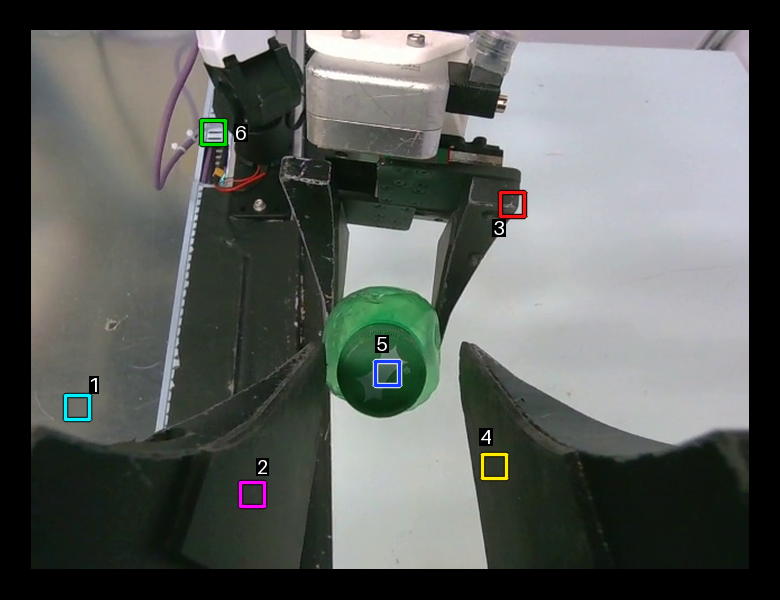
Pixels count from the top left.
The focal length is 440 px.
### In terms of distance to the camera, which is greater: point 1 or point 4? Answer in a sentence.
Point 1 is farther.

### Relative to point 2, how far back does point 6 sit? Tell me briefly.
About 49.5 cm.

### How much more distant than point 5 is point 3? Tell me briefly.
Around 3.8 cm, I think.

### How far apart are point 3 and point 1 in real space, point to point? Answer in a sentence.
I'd say 43.4 cm.

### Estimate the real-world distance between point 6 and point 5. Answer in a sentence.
I'd say 54.1 cm.

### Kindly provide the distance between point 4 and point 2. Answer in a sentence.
It comes to 4.9 cm.

